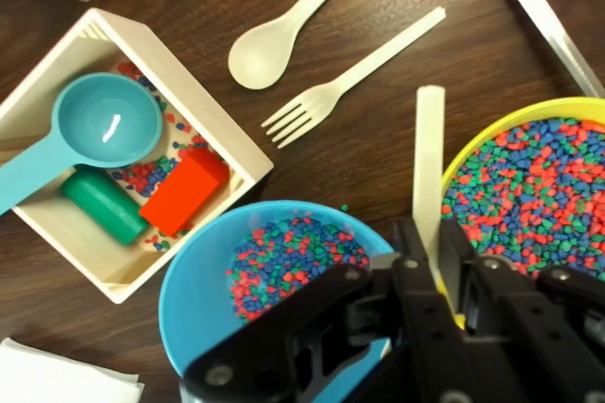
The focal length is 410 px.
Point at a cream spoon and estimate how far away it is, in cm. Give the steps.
Position in the image: (430, 145)
Endpoints: (412, 190), (442, 189)
Span in the image = √((442 − 412)² + (190 − 189)²) = 30 px
True span ≈ 1.2 cm
Depth = focal length × true span / span in the image = 410 × 1.2 / 30 = 16.4 cm
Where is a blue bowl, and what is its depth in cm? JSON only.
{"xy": [194, 290], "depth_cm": 29.8}
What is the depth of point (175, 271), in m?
0.268
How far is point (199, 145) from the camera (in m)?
0.304
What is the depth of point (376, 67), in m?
0.290
